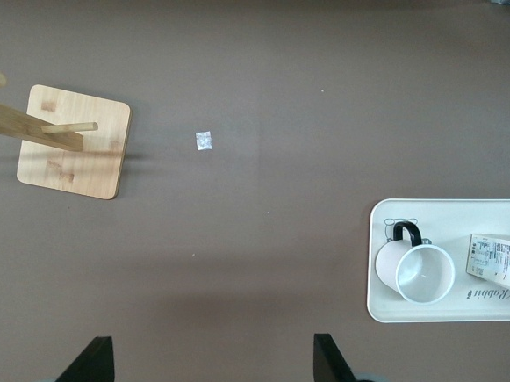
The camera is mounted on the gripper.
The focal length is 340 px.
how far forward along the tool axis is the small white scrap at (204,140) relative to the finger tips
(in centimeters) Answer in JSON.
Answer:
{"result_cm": 42.1}
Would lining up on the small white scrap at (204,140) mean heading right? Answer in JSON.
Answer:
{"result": false}
